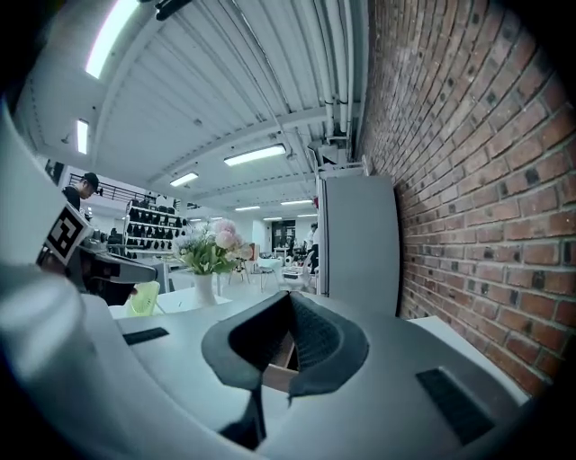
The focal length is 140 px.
In camera coordinates, the spot at (x=253, y=207) has a depth of 4.27 m.
The depth of the spot at (x=292, y=220) is 4.26 m.
Measured in 3D, the distance from the spot at (x=276, y=130) to the spot at (x=253, y=207) is 2.72 m.
From the viewpoint of this photo, the spot at (x=304, y=163) is 3.13 m away.
Checking the spot at (x=233, y=148) against the spot at (x=276, y=130), the farther from the camera turns out to be the spot at (x=233, y=148).
The depth at the spot at (x=229, y=286) is 3.05 m.
Along the camera's viewing axis, the spot at (x=353, y=184) is 0.90 m out.
